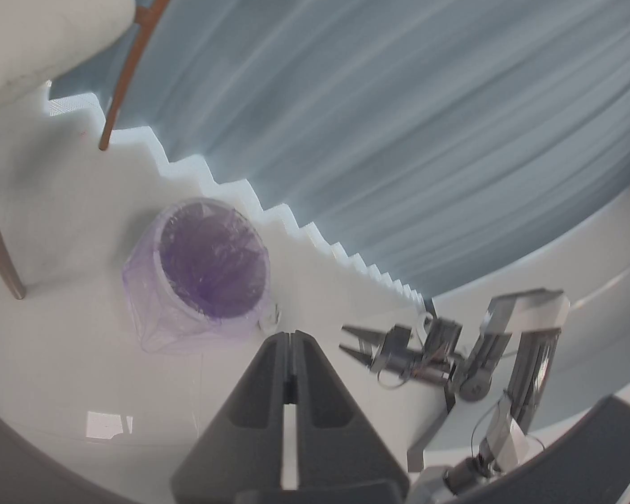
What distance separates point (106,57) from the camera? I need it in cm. about 30.3cm
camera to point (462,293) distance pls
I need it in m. about 2.107m
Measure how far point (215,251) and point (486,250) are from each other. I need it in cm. about 171.4cm
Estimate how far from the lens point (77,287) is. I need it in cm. about 31.9cm
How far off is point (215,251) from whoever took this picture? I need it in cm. about 43.7cm
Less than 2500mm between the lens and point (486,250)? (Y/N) Y
